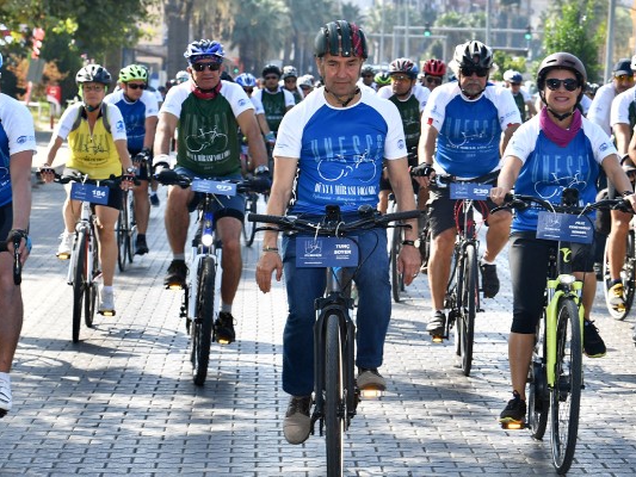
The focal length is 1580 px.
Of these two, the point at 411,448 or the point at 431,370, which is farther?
the point at 431,370

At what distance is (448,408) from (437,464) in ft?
4.83

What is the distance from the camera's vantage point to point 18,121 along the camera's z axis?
25.8ft

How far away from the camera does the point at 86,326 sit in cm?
1184

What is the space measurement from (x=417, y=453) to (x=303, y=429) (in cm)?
93

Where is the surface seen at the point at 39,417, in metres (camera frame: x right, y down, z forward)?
(-1.48, 0.95, 8.43)

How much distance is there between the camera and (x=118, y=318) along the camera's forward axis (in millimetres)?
12287

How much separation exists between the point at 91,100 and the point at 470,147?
322cm

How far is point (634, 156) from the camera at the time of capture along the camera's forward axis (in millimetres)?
10628

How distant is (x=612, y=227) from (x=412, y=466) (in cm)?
552

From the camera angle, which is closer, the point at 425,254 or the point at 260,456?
the point at 260,456

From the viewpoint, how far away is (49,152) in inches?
488

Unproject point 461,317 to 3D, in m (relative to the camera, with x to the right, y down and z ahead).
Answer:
(0.94, 0.52, 10.33)

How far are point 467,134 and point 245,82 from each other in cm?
1062

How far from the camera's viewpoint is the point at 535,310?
7.72 m

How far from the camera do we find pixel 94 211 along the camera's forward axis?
39.7 ft

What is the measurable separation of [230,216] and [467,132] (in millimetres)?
2329

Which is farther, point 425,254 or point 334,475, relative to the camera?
point 425,254

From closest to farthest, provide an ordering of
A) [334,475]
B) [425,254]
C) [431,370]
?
[334,475] < [431,370] < [425,254]

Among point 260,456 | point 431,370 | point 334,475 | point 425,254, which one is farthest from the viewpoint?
point 425,254

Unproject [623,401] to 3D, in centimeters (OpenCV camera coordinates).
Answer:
(176, 94, 910)

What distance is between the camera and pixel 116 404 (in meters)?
8.82

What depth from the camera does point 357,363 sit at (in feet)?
23.0
